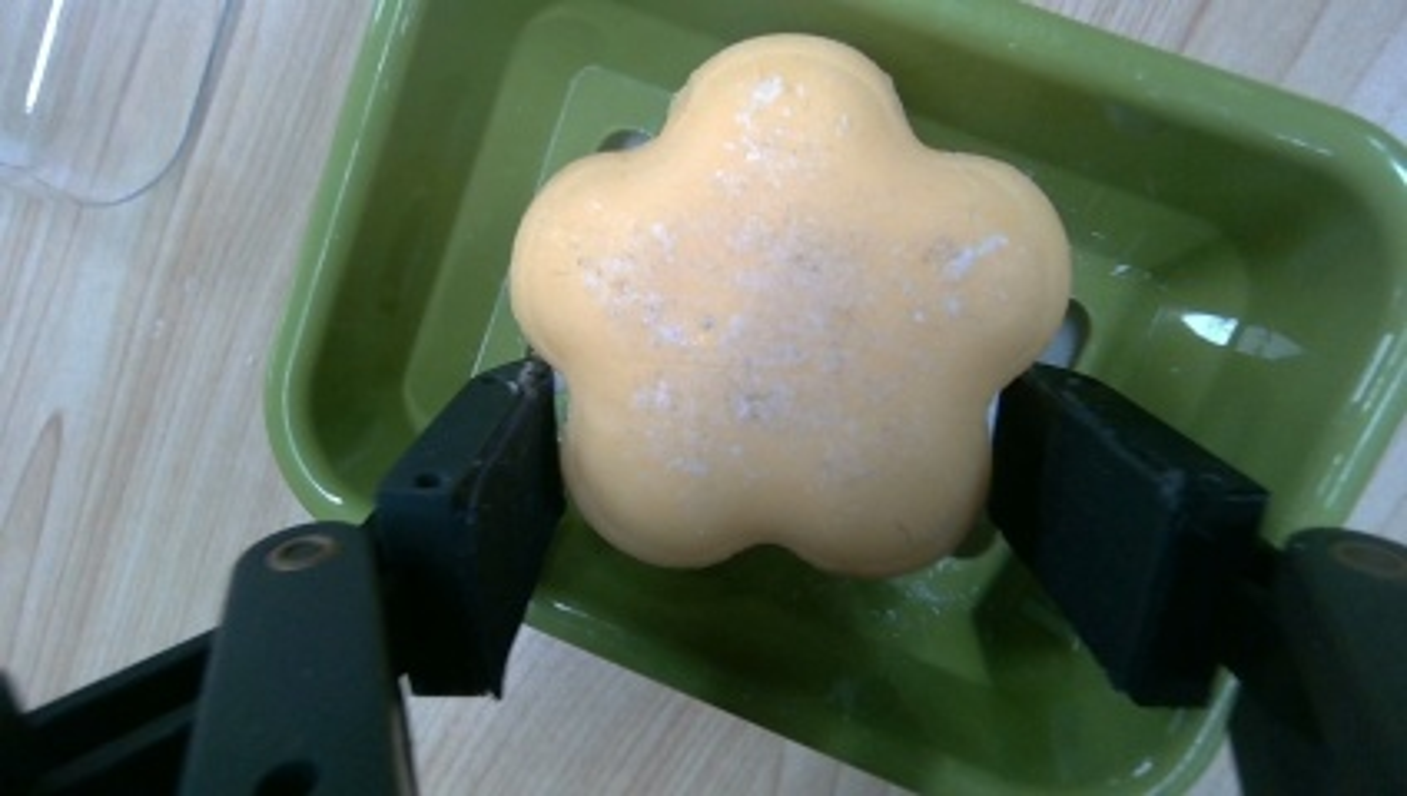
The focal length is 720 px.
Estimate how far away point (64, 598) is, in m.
0.14
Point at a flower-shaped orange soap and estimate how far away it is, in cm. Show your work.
Location: (788, 283)
Edge pixels: (565, 170), (985, 484)
Apparent size = √((985 - 565)² + (484 - 170)²) = 524 px
Actual size ≈ 5.3 cm
Depth = focal length × actual size / apparent size = 720 × 5.3 / 524 = 7.3 cm
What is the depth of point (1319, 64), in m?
0.11
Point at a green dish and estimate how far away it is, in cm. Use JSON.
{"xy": [1229, 190], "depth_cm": 8.6}
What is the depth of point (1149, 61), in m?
0.08
